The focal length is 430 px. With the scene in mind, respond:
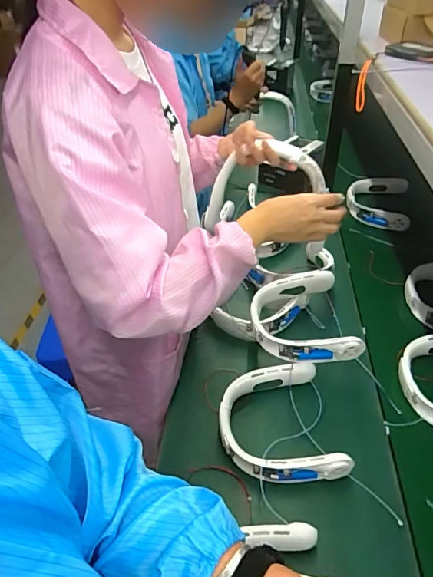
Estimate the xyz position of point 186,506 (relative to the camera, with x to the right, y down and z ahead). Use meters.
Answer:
(-0.027, 0.192, 0.377)

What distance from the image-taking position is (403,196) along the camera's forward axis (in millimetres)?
1416

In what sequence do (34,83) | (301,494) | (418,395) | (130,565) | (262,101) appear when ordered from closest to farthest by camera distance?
(130,565) < (34,83) < (301,494) < (418,395) < (262,101)

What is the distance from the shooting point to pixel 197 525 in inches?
13.72

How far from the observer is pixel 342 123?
56.26 inches

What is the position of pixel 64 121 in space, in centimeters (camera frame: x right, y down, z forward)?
(-16.6, -18.1, 46.3)

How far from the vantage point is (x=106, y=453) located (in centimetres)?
39.3

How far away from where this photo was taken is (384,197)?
1.445 m

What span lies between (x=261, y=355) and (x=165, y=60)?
0.599 m

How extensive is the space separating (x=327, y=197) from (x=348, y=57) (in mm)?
689

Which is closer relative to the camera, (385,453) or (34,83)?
(34,83)

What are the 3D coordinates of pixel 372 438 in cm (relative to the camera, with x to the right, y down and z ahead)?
(29.4, 28.4, 80.9)

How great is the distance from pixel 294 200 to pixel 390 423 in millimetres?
477

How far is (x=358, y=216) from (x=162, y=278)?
0.934 meters

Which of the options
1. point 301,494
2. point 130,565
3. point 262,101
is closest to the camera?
point 130,565

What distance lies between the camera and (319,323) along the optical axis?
101.0 cm

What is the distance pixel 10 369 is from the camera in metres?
0.278

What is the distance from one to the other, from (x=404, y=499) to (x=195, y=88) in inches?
55.06

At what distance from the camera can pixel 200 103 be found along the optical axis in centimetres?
159.4

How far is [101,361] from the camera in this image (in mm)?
784

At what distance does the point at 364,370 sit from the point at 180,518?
0.604m

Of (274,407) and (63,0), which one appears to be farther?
(274,407)
